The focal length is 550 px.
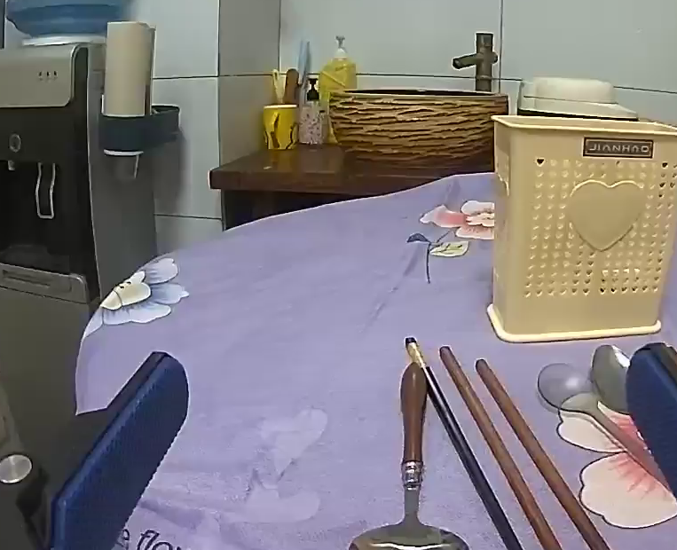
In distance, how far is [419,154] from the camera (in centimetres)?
100.8

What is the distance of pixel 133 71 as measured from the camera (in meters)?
0.856

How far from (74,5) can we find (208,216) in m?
0.525

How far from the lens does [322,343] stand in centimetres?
38.6

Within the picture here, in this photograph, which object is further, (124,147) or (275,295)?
(124,147)

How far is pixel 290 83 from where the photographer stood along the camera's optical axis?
1.350 m

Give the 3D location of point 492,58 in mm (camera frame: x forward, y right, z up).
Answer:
(1226, 376, 529)

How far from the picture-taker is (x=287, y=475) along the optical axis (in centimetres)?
25.7

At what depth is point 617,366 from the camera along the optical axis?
298mm

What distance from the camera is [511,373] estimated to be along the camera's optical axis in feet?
1.109

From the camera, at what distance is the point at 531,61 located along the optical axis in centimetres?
127.6

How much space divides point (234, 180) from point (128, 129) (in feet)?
0.784

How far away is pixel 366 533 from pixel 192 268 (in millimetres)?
347

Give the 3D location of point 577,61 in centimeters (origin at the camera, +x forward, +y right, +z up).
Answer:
(125.1, 62.3, 55.3)

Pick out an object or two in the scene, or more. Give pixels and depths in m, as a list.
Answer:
- round table (264,331): 0.402 m
- wooden-handled spoon (411,499): 0.238 m
- dark chopstick (482,486): 0.242 m

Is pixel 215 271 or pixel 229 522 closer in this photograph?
pixel 229 522

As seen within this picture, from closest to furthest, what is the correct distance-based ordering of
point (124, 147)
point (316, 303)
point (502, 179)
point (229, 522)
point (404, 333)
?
point (229, 522) < point (502, 179) < point (404, 333) < point (316, 303) < point (124, 147)

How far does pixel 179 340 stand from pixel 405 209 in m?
0.397
